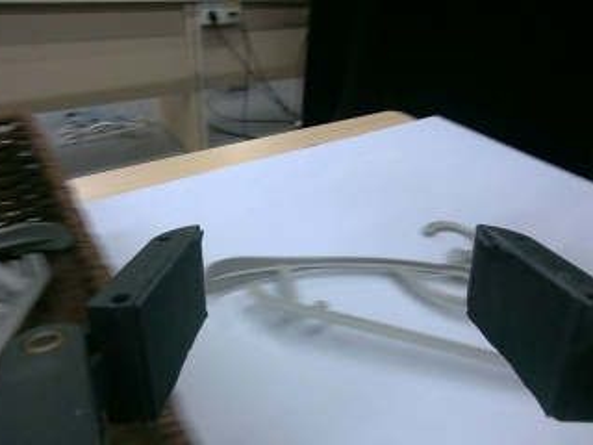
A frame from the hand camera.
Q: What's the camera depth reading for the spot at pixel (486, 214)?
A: roughly 45.2 cm
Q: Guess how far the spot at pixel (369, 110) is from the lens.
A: roughly 148.0 cm
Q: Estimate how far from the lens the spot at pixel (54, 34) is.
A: roughly 128.9 cm
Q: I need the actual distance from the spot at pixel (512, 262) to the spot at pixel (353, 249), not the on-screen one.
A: roughly 30.4 cm
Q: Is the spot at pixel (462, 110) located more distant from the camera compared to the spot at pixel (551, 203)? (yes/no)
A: yes
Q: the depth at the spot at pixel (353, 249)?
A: roughly 38.7 cm
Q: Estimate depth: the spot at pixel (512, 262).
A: roughly 8.4 cm
